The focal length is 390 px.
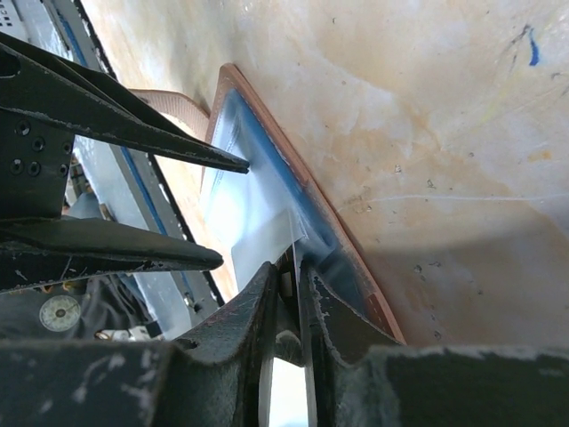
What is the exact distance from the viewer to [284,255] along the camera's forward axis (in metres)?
0.154

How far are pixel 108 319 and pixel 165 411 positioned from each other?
118.2 centimetres

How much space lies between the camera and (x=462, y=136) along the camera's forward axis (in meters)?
0.079

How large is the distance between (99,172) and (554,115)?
64.6 centimetres

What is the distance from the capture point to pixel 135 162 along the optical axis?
0.372m

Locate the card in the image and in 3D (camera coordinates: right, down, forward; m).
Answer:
(293, 236), at (0.004, 0.009, 0.146)

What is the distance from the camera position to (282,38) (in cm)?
11.7

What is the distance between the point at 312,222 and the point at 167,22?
12.6 cm

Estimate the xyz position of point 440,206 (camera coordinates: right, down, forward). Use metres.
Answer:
(0.037, -0.002, 0.091)

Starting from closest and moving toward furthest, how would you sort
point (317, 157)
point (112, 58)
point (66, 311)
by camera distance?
point (317, 157) → point (112, 58) → point (66, 311)

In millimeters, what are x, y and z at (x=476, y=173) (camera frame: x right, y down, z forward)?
(41, -8, 79)

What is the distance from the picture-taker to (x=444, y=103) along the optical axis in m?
0.079

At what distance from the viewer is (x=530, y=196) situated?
71 millimetres

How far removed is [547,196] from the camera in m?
0.069

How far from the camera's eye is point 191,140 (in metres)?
0.141

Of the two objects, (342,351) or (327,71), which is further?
(327,71)

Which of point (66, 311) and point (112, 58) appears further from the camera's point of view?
point (66, 311)

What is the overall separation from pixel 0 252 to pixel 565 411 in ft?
0.448
